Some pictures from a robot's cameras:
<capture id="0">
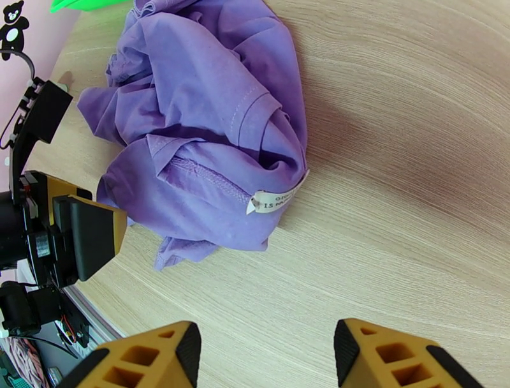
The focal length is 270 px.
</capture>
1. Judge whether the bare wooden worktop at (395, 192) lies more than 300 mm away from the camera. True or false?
false
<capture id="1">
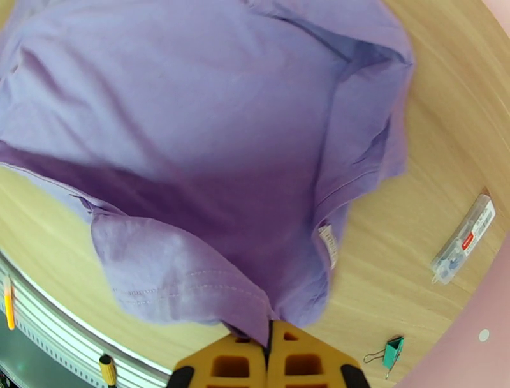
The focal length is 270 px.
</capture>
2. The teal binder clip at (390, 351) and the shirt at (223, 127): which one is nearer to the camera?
the shirt
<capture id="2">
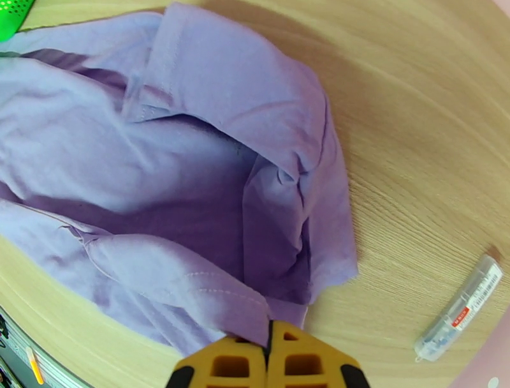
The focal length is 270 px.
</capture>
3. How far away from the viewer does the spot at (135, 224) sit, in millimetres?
~195 mm
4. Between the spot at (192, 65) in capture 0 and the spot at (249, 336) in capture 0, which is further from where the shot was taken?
the spot at (249, 336) in capture 0
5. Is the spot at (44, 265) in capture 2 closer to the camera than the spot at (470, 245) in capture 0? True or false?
false
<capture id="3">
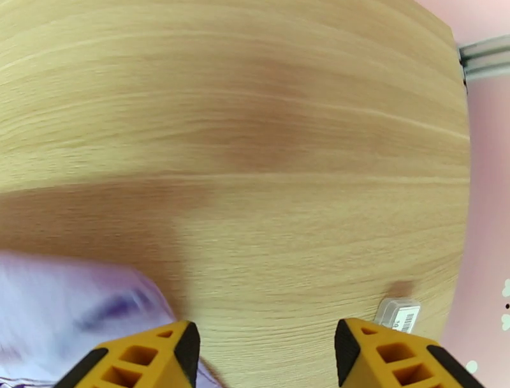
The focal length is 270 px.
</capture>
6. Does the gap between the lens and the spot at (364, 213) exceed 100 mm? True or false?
true
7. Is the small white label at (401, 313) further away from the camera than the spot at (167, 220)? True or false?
true
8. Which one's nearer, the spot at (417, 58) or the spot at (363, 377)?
the spot at (363, 377)
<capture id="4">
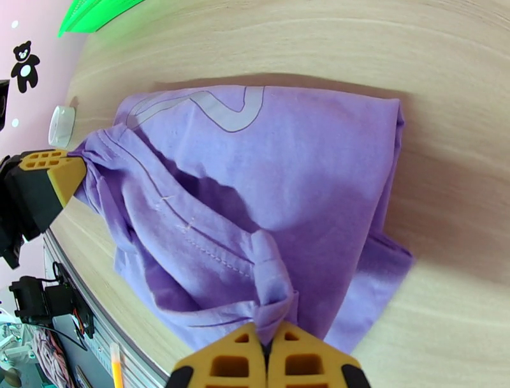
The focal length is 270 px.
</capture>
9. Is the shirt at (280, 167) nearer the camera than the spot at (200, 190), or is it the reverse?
the shirt at (280, 167)
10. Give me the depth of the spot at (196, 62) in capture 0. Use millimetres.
~172 mm
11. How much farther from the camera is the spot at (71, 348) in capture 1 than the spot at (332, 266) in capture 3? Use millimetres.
103 mm
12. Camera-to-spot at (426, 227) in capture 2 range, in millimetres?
~190 mm
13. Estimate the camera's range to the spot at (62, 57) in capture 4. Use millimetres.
~462 mm
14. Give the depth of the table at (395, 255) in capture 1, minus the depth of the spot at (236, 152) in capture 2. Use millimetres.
85 mm
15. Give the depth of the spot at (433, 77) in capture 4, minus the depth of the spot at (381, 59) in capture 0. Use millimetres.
-62 mm
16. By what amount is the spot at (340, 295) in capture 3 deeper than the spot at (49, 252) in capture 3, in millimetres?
~60 mm
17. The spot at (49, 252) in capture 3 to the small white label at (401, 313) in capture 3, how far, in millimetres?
~246 mm
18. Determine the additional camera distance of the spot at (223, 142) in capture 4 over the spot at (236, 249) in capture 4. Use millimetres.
~24 mm
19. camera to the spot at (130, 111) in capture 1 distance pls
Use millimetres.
~209 mm
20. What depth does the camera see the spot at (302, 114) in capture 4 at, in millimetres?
~128 mm
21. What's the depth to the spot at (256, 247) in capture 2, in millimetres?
~186 mm
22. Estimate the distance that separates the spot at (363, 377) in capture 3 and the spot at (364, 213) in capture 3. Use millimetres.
~126 mm
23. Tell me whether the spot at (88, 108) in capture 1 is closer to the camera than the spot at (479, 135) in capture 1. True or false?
true
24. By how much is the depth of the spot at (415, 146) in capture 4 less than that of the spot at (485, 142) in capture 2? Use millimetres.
35 mm
